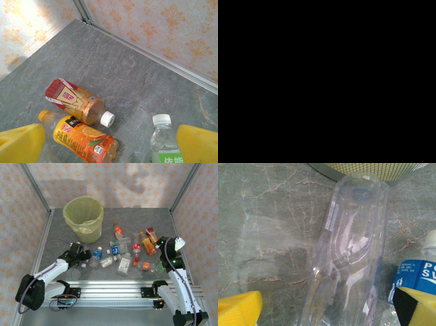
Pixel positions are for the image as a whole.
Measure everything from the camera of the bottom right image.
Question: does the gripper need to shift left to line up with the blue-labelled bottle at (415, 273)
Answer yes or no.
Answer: No.

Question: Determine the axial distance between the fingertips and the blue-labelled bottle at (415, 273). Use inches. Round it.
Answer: About 1 inch.

